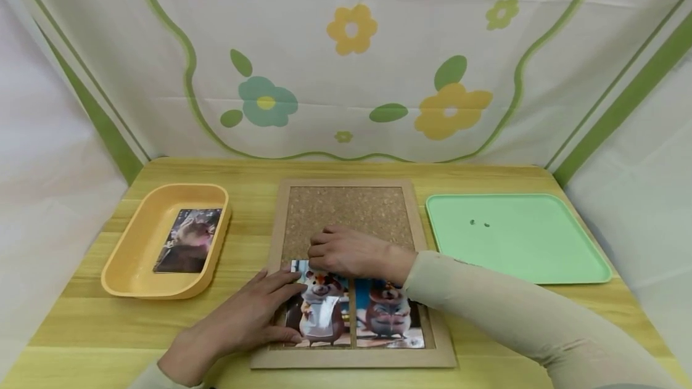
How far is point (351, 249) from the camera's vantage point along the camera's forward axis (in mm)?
441

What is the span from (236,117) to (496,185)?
0.61 m

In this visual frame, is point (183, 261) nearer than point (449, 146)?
Yes

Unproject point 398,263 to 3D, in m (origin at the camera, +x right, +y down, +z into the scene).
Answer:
(0.077, 0.112, 0.425)

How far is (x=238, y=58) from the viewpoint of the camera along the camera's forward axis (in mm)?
506

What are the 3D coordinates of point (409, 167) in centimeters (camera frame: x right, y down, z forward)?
(15.4, -7.5, 70.3)

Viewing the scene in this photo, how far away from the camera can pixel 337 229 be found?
485mm

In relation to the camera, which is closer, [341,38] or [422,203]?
[341,38]

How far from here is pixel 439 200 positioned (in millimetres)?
640

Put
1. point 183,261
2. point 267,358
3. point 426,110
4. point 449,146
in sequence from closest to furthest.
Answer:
point 267,358, point 183,261, point 426,110, point 449,146

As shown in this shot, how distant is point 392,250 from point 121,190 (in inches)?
23.72

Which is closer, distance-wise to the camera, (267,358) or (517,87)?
(267,358)

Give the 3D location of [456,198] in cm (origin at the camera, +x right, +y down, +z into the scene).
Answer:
(24.7, 0.9, 65.1)

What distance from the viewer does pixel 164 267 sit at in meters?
0.51

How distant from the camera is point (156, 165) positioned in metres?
0.70

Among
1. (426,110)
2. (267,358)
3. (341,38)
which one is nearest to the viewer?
(267,358)

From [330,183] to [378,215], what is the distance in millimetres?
140

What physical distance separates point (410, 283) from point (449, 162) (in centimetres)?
43.7

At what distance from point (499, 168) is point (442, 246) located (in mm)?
303

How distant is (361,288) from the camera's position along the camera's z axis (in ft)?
1.64

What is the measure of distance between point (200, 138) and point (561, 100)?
2.596 ft

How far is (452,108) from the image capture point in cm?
58.9

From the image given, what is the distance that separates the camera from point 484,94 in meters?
0.57
